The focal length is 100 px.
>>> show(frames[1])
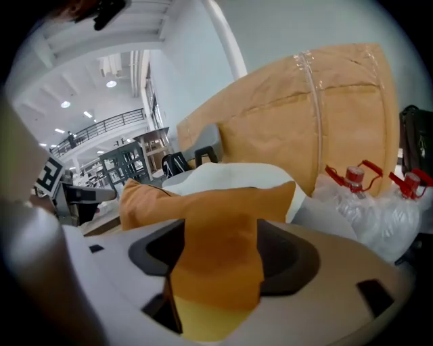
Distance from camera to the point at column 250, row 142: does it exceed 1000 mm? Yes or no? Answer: No.
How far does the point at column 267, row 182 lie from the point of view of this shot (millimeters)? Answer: From where the picture was taken, the point at column 267, row 182 is about 285 mm away.
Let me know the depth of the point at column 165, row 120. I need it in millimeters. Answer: Measured from the camera, the point at column 165, row 120 is 2045 mm away.
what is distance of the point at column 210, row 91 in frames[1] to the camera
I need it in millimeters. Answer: The distance between the lens and the point at column 210, row 91 in frames[1] is 770 mm.
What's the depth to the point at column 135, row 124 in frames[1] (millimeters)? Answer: Measured from the camera, the point at column 135, row 124 in frames[1] is 5332 mm away.
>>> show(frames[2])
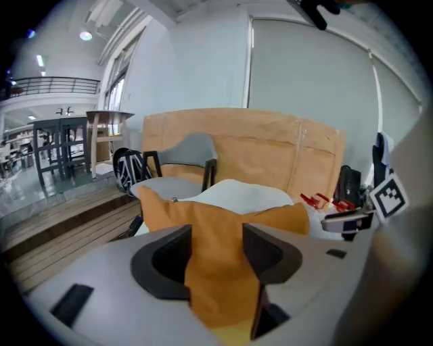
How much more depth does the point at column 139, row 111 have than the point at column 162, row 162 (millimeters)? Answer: Seen from the camera, the point at column 139, row 111 lies further off than the point at column 162, row 162 by about 397 mm.
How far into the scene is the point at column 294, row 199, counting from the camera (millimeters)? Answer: From where the picture was taken, the point at column 294, row 199 is about 636 mm away.
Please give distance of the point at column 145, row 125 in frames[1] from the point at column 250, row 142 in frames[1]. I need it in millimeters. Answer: From the point at column 145, row 125 in frames[1] to the point at column 250, row 142 in frames[1] it is 7656 mm.
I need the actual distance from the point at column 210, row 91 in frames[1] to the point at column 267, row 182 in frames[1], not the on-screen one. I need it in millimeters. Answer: The Euclidean distance from the point at column 210, row 91 in frames[1] to the point at column 267, row 182 in frames[1] measures 912 mm.
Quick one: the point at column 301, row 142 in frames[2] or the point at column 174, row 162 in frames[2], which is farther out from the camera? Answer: Between the point at column 174, row 162 in frames[2] and the point at column 301, row 142 in frames[2], the greater distance from the camera belongs to the point at column 174, row 162 in frames[2].
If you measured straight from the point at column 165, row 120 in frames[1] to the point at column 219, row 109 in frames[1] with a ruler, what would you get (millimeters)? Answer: From the point at column 165, row 120 in frames[1] to the point at column 219, row 109 in frames[1] it is 1896 mm.
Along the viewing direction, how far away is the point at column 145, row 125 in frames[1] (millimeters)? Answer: From where the picture was taken, the point at column 145, row 125 in frames[1] is about 5660 mm away.
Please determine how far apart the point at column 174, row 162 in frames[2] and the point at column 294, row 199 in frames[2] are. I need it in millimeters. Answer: The distance separating the point at column 174, row 162 in frames[2] and the point at column 294, row 199 in frames[2] is roughly 974 mm.
